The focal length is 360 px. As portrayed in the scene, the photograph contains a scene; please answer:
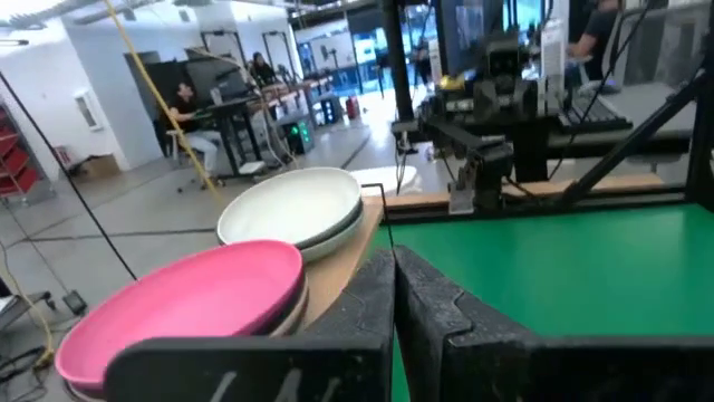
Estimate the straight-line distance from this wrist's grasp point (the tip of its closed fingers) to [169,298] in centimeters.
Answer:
33.2

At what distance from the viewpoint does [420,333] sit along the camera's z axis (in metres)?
0.073

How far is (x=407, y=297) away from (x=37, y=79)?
7.438 meters

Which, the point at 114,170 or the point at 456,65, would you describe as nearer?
the point at 456,65

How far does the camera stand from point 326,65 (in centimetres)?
547.1

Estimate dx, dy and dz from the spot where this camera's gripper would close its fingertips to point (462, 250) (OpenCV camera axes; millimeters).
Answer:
(179, 67, 554)

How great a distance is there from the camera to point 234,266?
37.8 centimetres

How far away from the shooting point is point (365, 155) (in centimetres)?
421.5

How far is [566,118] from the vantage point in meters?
0.958

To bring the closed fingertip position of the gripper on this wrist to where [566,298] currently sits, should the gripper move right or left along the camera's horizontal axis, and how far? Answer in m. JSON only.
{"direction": "right", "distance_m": 0.281}

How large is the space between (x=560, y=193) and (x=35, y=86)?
23.895 feet

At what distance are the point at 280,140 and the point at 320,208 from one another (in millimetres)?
4187

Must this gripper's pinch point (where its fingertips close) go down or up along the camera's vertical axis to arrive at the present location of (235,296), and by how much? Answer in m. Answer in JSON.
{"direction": "down", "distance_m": 0.068}

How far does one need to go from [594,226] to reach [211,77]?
4.345 m

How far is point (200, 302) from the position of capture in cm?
34.6

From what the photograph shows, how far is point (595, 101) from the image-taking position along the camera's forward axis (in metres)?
1.044

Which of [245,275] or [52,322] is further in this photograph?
[52,322]

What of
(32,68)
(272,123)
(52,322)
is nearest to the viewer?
(52,322)

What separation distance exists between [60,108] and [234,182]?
3591 mm

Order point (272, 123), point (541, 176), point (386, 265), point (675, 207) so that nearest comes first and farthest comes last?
1. point (386, 265)
2. point (675, 207)
3. point (541, 176)
4. point (272, 123)

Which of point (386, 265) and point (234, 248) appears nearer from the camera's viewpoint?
point (386, 265)

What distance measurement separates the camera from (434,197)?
878 mm

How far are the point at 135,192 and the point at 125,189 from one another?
39.6cm

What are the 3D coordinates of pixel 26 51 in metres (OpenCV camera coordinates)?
(-4.902, -2.229, 5.253)

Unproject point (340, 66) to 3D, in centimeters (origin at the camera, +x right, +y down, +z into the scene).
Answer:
(-28.9, -209.0, 548.4)

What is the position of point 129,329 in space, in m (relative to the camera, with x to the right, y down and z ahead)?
(-0.213, 0.117, 0.331)

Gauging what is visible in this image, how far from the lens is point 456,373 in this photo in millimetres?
53
